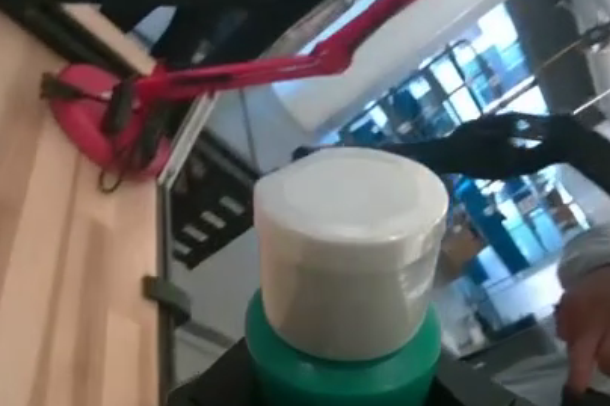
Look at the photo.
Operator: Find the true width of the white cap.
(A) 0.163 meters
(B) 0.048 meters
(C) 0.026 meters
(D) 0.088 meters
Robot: (C) 0.026 meters
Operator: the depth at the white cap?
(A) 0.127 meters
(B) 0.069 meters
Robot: (B) 0.069 meters
